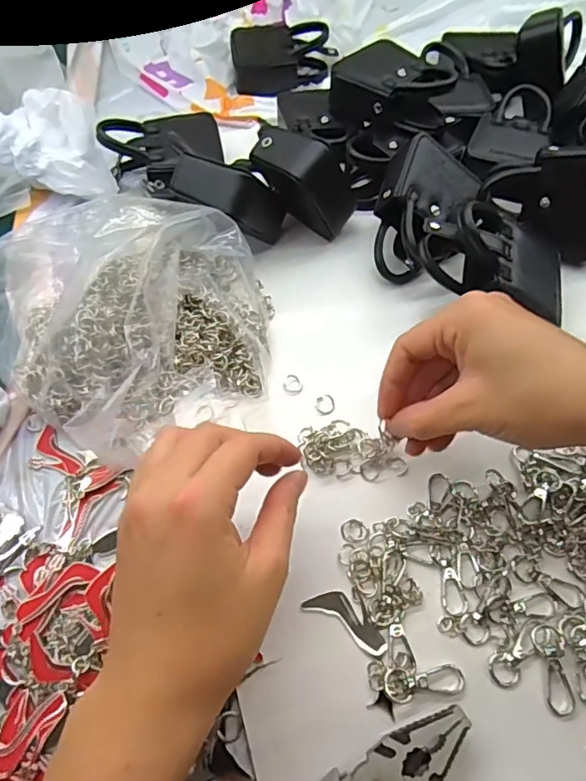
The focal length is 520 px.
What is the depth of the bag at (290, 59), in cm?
52.7
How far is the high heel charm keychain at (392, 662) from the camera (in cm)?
26.5
